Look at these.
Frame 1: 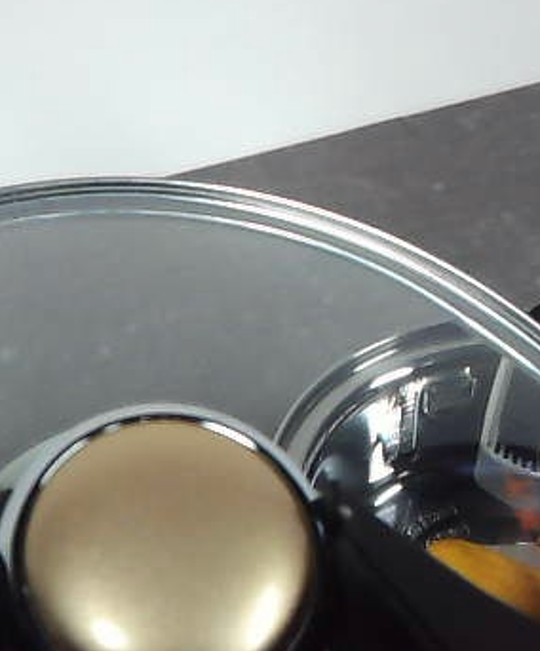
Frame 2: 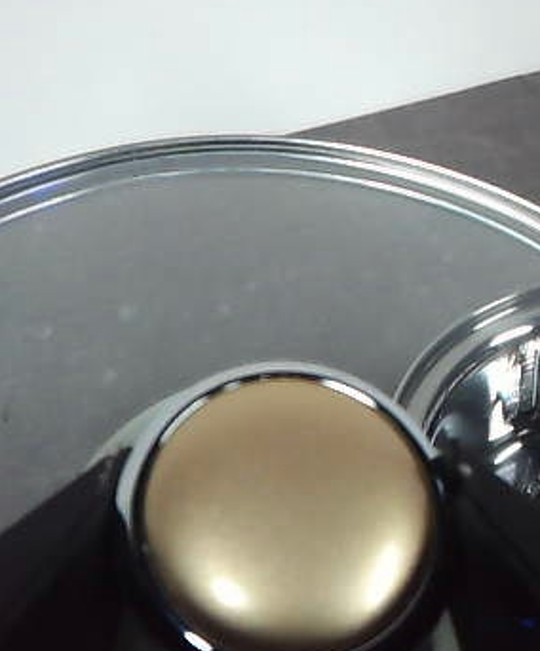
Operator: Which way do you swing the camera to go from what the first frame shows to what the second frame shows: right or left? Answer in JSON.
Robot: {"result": "left"}
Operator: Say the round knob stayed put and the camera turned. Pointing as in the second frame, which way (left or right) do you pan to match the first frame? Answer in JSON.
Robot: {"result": "right"}
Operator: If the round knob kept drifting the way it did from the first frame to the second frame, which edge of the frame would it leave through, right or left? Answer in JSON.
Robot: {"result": "right"}
